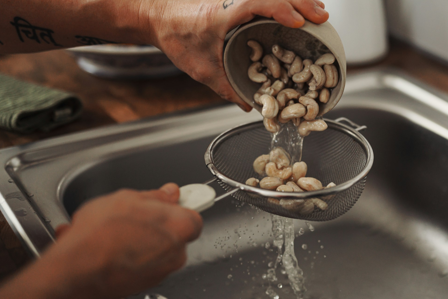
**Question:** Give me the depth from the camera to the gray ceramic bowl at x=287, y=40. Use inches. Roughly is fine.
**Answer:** 26 in

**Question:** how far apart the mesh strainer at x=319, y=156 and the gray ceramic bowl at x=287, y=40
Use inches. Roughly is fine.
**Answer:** 5 in

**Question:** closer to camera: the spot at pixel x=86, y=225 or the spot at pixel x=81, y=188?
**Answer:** the spot at pixel x=86, y=225

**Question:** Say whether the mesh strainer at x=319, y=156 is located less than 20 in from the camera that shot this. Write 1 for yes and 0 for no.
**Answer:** 0

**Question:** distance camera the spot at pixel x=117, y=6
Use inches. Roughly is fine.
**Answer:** 27 in

